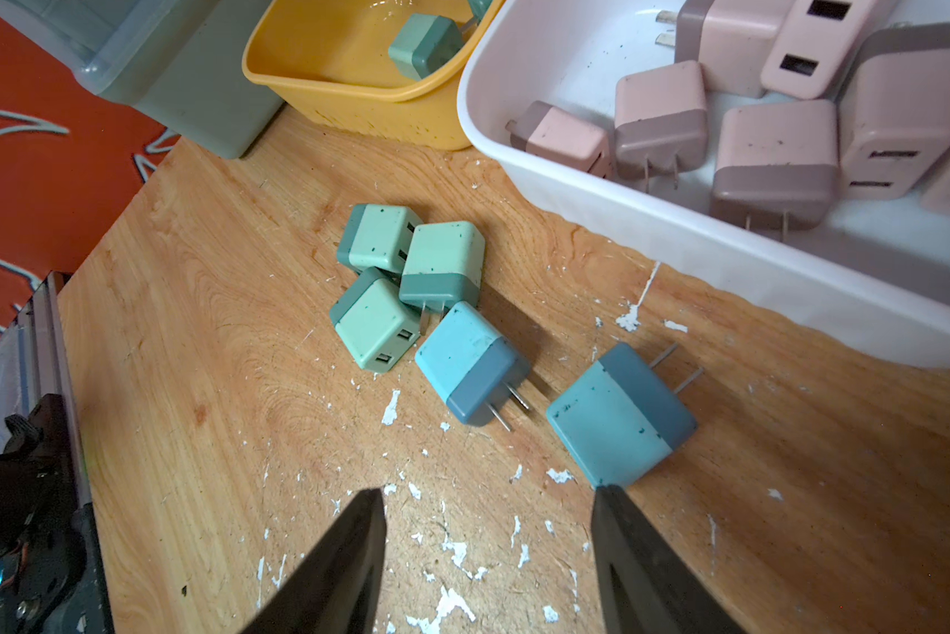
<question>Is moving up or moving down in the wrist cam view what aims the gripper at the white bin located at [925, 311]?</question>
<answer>up</answer>
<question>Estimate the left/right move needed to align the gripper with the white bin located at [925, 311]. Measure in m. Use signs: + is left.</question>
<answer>-0.108</answer>
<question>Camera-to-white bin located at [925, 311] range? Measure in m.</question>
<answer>0.093</answer>
